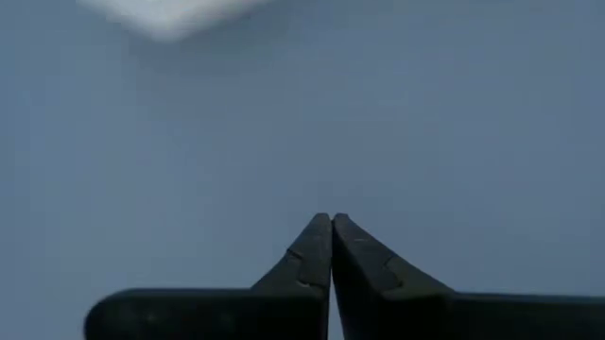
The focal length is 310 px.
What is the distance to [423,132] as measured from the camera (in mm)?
166

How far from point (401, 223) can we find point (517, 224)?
0.189ft

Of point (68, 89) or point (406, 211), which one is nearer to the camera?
point (406, 211)

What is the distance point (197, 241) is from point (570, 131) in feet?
0.685

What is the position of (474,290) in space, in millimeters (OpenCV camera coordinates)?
(87, 60, 158)

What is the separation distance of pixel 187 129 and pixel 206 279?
8.9 cm

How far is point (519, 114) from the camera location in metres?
0.159

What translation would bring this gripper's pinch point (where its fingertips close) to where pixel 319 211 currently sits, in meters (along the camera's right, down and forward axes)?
(-0.002, 0.002, 0.062)

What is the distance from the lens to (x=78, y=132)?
0.196 metres

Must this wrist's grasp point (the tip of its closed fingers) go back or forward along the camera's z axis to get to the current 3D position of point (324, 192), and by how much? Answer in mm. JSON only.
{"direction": "forward", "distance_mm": 62}

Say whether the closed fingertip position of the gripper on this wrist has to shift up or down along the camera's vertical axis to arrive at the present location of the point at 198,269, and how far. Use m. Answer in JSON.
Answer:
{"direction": "down", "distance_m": 0.038}

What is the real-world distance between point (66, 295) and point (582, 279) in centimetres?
29.0

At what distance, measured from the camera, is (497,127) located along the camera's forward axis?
6.31 inches

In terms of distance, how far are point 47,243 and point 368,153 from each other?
20.8 centimetres

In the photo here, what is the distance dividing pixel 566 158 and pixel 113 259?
0.850ft

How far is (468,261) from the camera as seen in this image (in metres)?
0.159

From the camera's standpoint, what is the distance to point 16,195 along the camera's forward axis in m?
0.201

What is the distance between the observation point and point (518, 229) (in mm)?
156

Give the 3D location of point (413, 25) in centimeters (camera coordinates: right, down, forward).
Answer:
(6.0, -8.2, 16.9)

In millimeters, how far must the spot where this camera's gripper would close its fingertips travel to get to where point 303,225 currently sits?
65

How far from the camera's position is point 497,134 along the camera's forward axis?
160 mm

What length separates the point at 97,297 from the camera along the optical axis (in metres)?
0.188

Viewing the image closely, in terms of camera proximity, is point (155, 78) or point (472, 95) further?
point (155, 78)

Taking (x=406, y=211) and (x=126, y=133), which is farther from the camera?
(x=126, y=133)

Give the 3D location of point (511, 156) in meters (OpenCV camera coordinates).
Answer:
(0.107, -0.009, 0.158)
